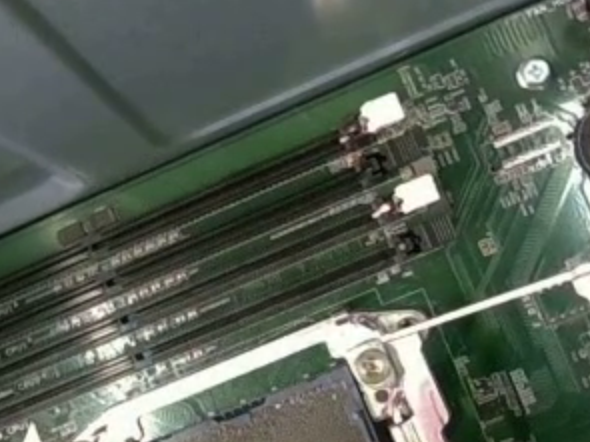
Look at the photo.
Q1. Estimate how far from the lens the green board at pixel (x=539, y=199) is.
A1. 20.1 centimeters.

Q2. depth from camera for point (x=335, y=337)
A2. 19.8 centimeters.

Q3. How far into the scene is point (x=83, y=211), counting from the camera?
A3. 20.6 centimeters.

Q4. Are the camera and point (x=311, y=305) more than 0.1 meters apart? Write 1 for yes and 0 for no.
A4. 1

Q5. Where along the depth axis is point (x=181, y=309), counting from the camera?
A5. 20.1 centimeters.

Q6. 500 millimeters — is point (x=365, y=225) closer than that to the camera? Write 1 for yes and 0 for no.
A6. 1

